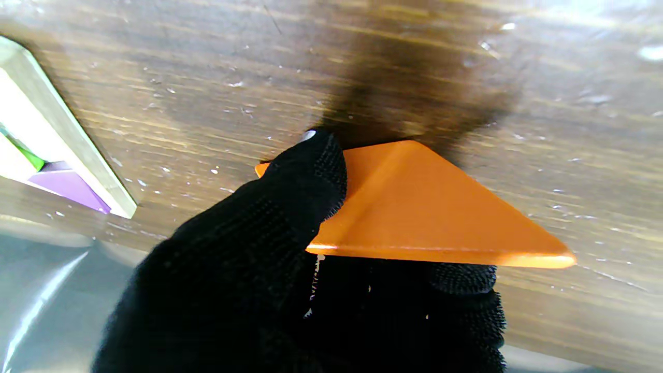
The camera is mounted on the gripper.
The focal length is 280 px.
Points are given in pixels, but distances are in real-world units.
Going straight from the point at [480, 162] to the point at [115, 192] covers nineteen centimetres.
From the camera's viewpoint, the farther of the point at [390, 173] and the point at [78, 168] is the point at [78, 168].
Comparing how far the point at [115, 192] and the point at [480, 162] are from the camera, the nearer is the point at [480, 162].
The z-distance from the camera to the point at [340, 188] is eight centimetres.
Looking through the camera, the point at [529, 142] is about seven centimetres away.
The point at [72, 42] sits eight centimetres from the camera.
